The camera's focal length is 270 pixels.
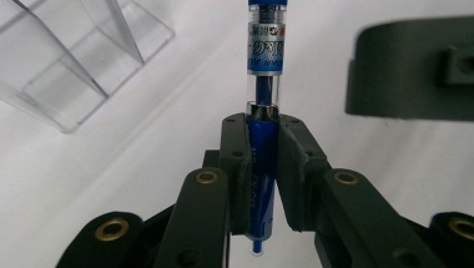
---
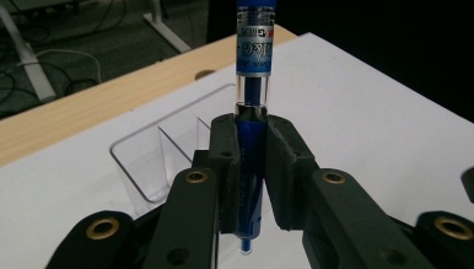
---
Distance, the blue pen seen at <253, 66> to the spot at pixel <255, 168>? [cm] 4.1 centimeters
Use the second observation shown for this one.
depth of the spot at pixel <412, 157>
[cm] 35.8 centimeters
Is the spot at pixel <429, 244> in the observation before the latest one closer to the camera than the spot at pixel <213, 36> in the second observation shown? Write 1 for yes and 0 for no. 1
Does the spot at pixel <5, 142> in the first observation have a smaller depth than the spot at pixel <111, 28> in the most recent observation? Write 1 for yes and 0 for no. 1
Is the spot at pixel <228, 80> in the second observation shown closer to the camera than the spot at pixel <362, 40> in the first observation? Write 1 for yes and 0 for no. 0
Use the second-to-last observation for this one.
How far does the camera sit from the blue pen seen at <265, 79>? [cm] 10.1 centimeters
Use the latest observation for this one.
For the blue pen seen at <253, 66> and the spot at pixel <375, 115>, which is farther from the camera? The spot at pixel <375, 115>
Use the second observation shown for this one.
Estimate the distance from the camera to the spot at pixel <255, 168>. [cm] 11.2 centimeters
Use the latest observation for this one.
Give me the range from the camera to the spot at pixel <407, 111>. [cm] 42.1 centimeters
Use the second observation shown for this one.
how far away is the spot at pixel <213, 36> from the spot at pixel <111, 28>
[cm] 67.6 centimeters
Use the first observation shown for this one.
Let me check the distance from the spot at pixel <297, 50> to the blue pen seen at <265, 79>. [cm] 16.7 centimeters
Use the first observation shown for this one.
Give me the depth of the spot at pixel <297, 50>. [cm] 25.1 centimeters
